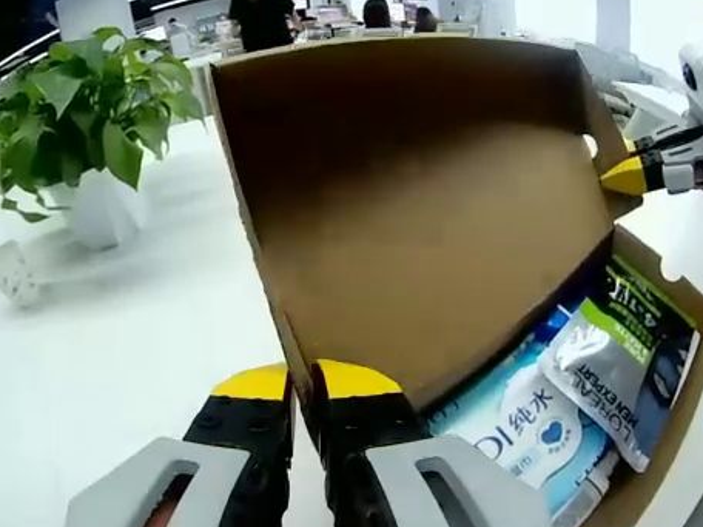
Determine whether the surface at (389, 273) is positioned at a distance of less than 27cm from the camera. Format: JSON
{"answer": true}
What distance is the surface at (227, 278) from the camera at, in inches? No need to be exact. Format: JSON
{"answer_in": 13}
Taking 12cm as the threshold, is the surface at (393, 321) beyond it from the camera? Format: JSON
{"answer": true}
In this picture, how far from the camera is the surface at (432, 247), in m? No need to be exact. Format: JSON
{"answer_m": 0.18}
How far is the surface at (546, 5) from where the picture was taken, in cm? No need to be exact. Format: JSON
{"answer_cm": 318}
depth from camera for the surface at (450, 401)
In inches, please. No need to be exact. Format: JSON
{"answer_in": 7}
